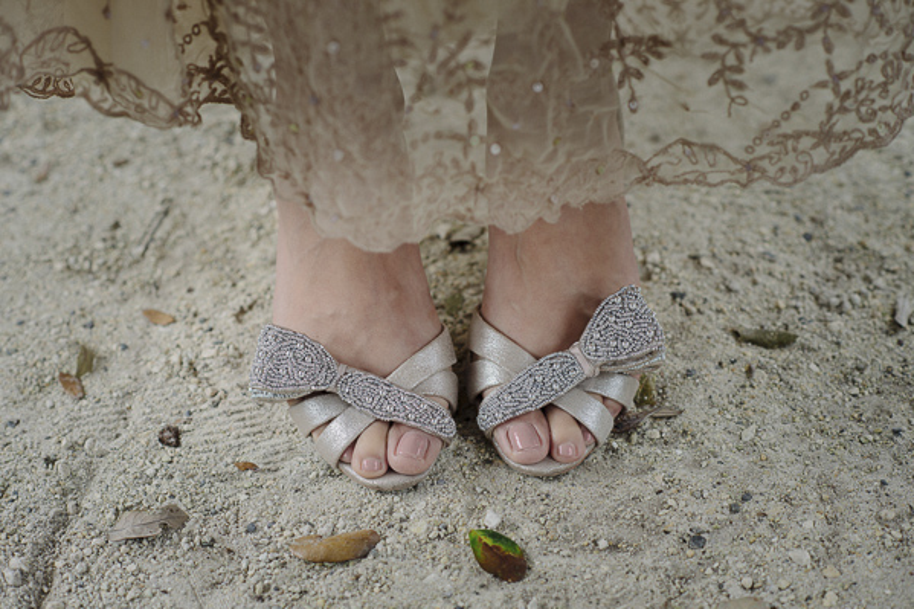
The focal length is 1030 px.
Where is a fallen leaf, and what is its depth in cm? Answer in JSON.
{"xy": [334, 547], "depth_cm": 49.8}
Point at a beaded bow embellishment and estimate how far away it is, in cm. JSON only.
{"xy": [325, 374], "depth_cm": 52.7}
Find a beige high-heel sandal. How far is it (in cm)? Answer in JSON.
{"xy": [356, 396], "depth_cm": 53.0}
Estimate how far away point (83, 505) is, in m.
0.52
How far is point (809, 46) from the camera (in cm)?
43.4
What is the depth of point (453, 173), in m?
0.45
